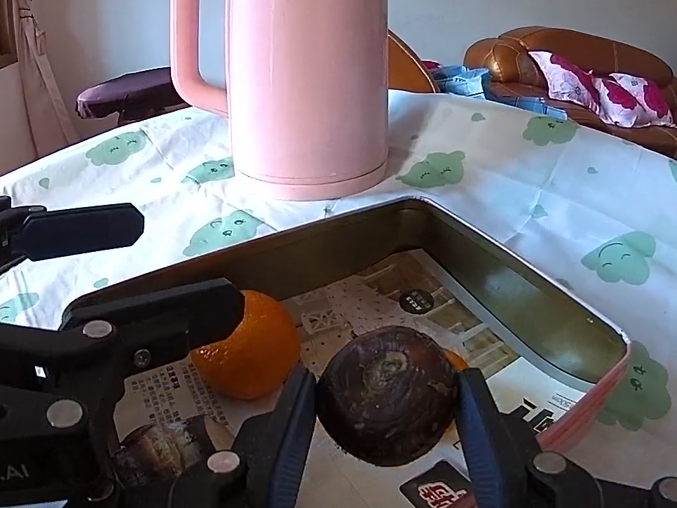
### What depth direction, closer to the camera or farther from it, takes the tray at 525,288 to the dark round fruit at 386,407?
closer

### For a robot that picked up the dark round fruit at 386,407, which way would it carry it to reach the tray at 525,288, left or right in the frame?
right

### In the photo, compared with the tray at 525,288, is the dark round fruit at 386,407 down or up?
down

### Is a finger opening of 0.022 m too small for the dark round fruit at 386,407?
yes

